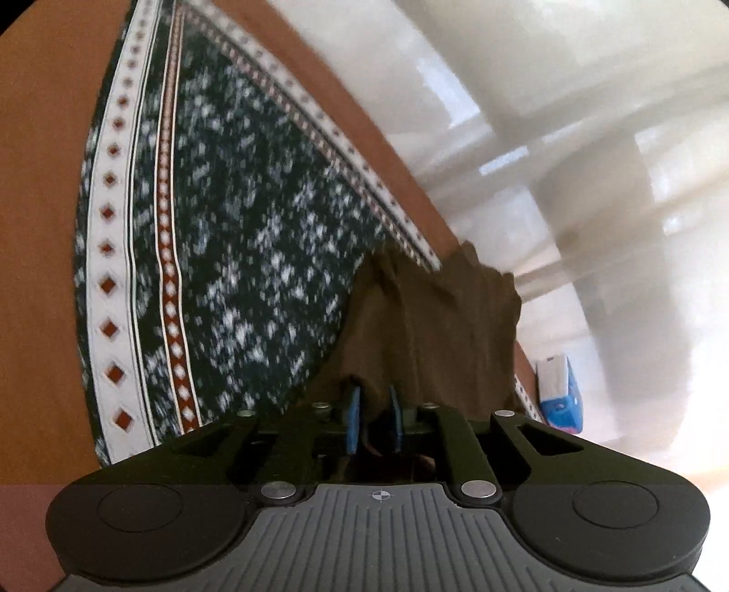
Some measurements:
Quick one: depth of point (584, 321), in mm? 483 mm.
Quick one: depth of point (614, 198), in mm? 339 mm.
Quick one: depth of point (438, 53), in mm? 305 mm.
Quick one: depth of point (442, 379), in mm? 288 mm.
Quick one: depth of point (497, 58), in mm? 287 mm.
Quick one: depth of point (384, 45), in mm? 316 mm.
